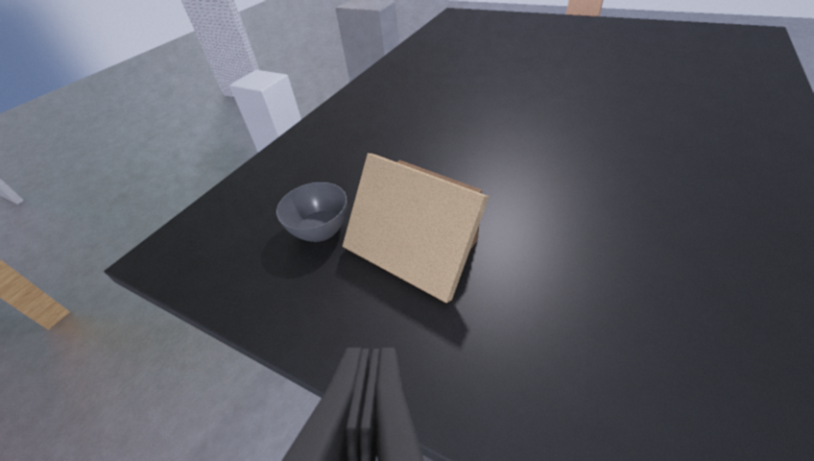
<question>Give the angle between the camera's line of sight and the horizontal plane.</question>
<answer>45 deg</answer>
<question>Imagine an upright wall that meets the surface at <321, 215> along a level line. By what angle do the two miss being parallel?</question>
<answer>88 deg</answer>
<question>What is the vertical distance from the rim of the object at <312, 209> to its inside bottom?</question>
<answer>1.6 inches</answer>
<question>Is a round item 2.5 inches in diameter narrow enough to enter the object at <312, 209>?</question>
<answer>yes</answer>
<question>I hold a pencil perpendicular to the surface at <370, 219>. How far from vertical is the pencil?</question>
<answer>53 deg</answer>
